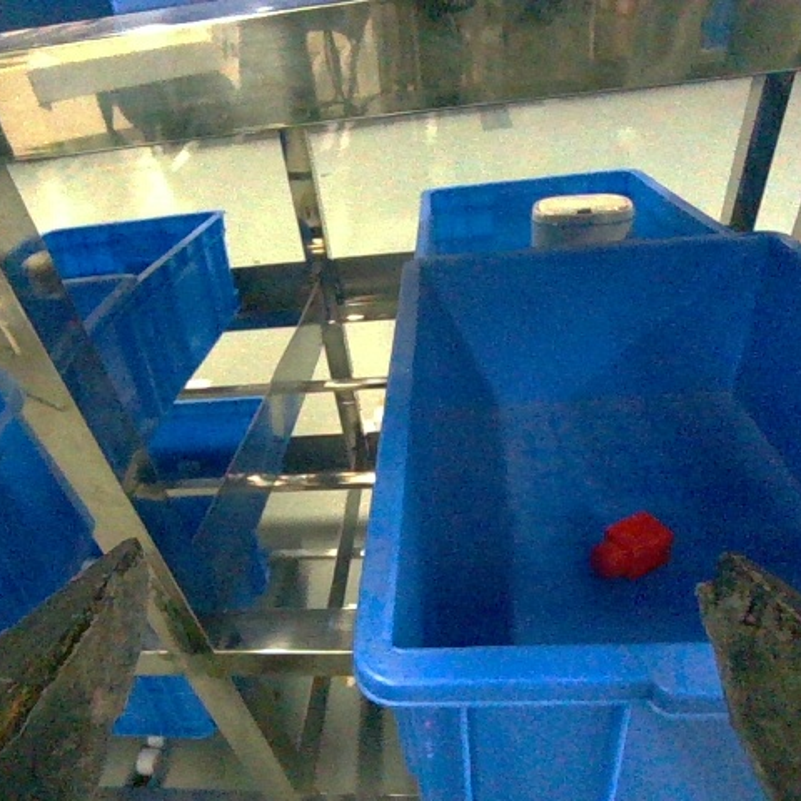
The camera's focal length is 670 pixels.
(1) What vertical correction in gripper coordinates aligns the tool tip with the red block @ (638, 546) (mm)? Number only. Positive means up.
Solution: -258
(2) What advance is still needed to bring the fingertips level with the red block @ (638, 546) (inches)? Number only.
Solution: 11.7
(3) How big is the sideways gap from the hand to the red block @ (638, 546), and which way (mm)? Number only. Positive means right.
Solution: 184
